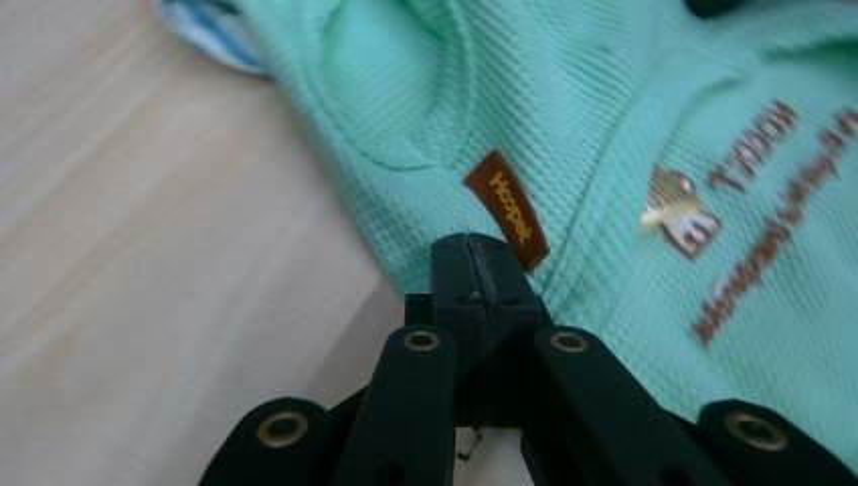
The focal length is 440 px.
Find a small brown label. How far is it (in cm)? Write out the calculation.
Location: (492, 181)
Edge pixels: (480, 165), (544, 256)
Size in pixels = sqrt((544 - 480)**2 + (256 - 165)**2) = 111 px
Real size ~ 2.6 cm
Depth = focal length * real size / size in pixels = 440 * 2.6 / 111 = 10.3 cm
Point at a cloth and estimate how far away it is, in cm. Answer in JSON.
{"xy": [616, 90], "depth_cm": 11.7}
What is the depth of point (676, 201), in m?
0.108
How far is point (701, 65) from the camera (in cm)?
13.0
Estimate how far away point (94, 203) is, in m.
0.118
